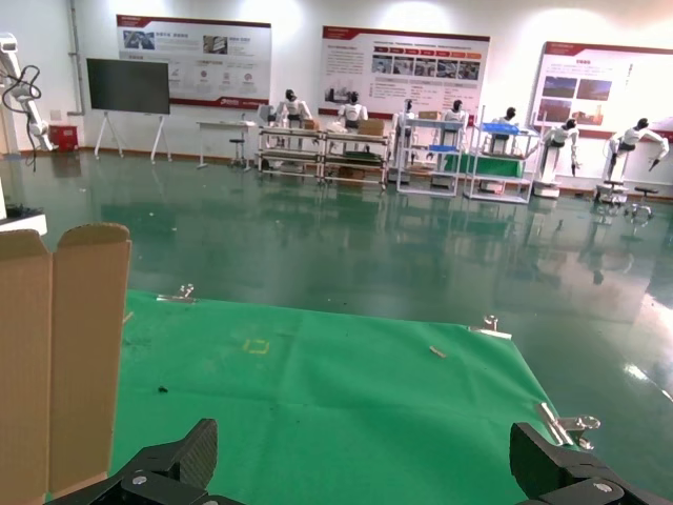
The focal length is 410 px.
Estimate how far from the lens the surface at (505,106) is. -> Approx. 17.9 feet
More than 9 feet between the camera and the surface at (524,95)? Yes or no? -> Yes
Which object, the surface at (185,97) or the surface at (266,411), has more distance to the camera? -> The surface at (185,97)
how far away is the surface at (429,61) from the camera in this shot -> Approx. 17.7 feet
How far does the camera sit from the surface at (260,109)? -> Approx. 18.9 feet
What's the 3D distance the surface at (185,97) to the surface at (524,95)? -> Approx. 15.3 feet
